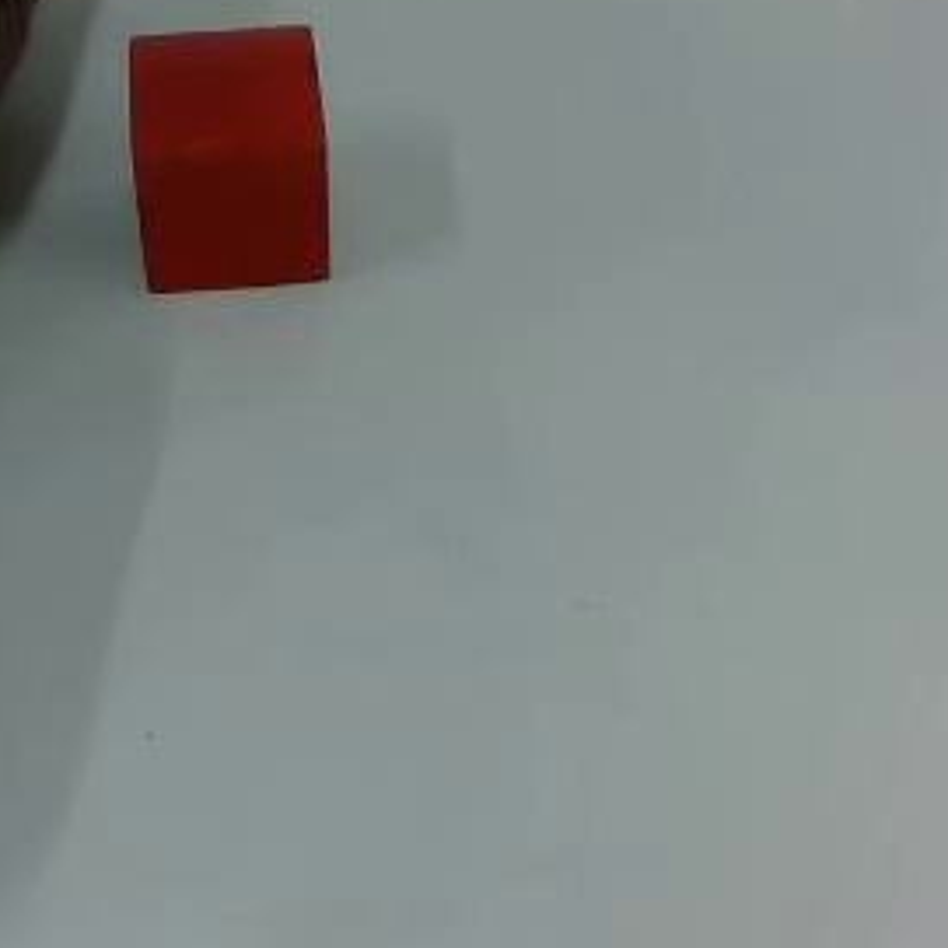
From the image, the width of the red cube is estimated at 5 centimetres.
The distance between the lens and the red cube is 54 centimetres.
